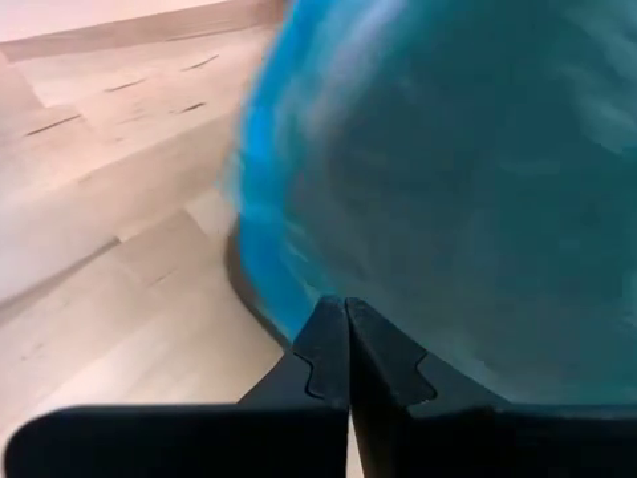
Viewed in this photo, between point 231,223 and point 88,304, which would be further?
point 231,223

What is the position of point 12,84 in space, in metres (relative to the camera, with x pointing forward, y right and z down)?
(0.233, -0.170, -0.086)

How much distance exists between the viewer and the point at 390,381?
6.5 centimetres

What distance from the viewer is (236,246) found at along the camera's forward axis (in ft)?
0.937

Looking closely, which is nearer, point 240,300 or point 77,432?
point 77,432

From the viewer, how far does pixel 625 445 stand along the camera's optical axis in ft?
0.120

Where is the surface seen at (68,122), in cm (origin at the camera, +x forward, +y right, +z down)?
(24.4, -14.5, -6.7)

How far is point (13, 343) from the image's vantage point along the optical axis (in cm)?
19.4

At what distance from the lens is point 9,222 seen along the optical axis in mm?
209

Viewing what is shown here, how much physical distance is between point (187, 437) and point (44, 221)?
0.229m

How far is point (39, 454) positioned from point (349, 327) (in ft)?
0.193

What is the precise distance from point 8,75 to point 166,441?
0.911 ft

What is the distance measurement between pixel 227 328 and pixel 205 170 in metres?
0.108

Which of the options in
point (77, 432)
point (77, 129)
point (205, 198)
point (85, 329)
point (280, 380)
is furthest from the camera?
point (205, 198)

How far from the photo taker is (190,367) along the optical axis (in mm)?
239

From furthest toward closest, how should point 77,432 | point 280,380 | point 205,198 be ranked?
point 205,198 > point 280,380 > point 77,432

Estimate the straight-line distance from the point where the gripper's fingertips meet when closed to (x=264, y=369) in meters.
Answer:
0.174

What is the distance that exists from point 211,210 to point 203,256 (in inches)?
1.32

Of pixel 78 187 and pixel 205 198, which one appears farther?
pixel 205 198

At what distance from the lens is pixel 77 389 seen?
20.3cm

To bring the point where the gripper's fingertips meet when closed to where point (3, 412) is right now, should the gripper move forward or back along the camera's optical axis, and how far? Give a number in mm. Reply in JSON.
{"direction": "forward", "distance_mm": 74}

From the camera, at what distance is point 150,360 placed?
8.95 inches

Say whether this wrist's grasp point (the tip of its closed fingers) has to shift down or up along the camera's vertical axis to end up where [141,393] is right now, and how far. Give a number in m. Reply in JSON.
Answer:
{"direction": "down", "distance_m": 0.060}

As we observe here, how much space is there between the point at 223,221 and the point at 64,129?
10.7 centimetres

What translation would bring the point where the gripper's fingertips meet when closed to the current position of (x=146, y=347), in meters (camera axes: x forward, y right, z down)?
(0.119, -0.100, 0.038)

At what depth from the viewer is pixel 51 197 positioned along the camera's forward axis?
0.739 ft

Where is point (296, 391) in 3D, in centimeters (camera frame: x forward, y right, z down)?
(6.0, -0.3, 2.1)
